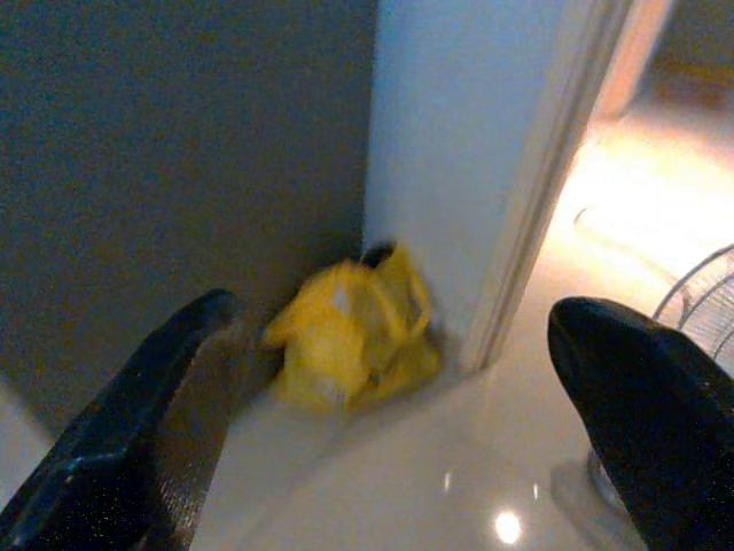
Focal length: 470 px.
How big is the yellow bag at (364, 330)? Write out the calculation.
Real size ≈ 27.1 cm
Edge pixels: (286, 352), (430, 312)
Apparent size = √((430 − 286)² + (352 − 312)²) = 149 px
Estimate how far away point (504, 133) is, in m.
0.676
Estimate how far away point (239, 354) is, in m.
0.094
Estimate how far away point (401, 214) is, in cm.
88.1
